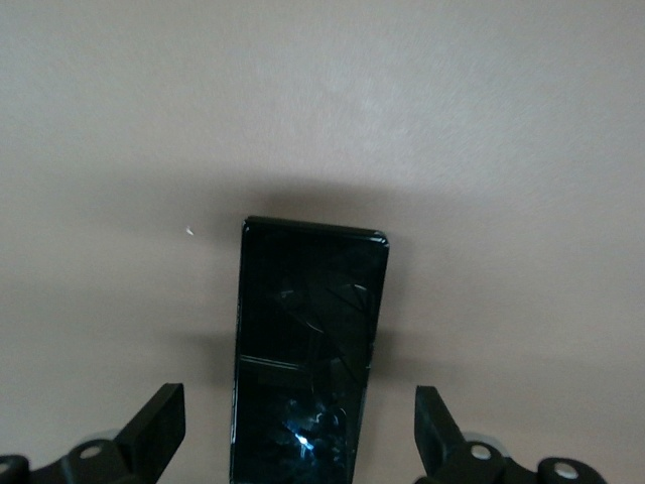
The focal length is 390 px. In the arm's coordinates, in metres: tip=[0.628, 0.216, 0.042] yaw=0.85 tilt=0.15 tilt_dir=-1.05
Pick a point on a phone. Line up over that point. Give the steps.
Phone: pixel (307, 342)
Where the gripper would land: (306, 363)
Gap right in the image ≈ 0.001 m
Gap up in the image ≈ 0.011 m
Image right, in the arm's axes = (cos(yaw), sin(yaw)) = (cos(0.85), sin(0.85)) = (0.660, 0.751)
Image up, in the arm's axes = (-sin(yaw), cos(yaw)) = (-0.751, 0.660)
Move = gap right * image right + gap up * image up = 0.001 * (0.660, 0.751) + 0.011 * (-0.751, 0.660) = (-0.008, 0.008) m
Target = tip + move = (0.628, 0.216) + (-0.008, 0.008) = (0.620, 0.224) m
Distance to move = sqrt((-0.008)^2 + 0.008^2) = 0.011 m
Lined up to begin with (within 0.02 m)? 0.011 < 0.02, so yes
